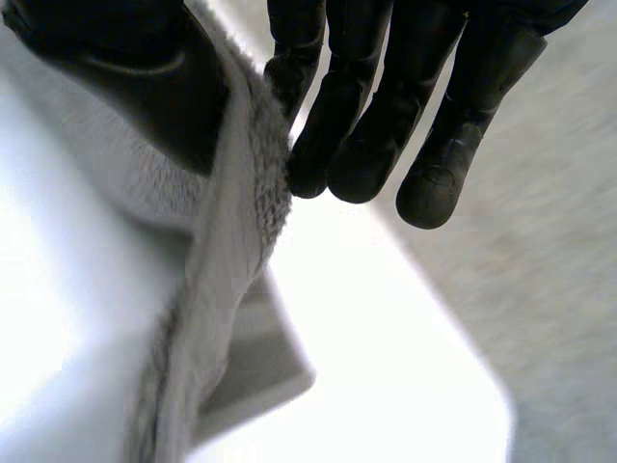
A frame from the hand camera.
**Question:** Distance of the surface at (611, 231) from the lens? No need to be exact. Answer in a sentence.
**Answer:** From the viewpoint of this photo, the surface at (611, 231) is 22 inches away.

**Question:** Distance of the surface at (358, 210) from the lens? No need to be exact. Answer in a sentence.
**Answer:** From the viewpoint of this photo, the surface at (358, 210) is 28 inches away.

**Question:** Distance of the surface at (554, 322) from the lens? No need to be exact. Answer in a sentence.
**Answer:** From the viewpoint of this photo, the surface at (554, 322) is 25 inches away.

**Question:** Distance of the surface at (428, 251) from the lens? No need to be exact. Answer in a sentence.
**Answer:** From the viewpoint of this photo, the surface at (428, 251) is 28 inches away.

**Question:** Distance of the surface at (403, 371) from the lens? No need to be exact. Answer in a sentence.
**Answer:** From the viewpoint of this photo, the surface at (403, 371) is 22 inches away.

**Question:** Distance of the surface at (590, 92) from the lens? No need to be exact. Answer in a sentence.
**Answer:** From the viewpoint of this photo, the surface at (590, 92) is 21 inches away.

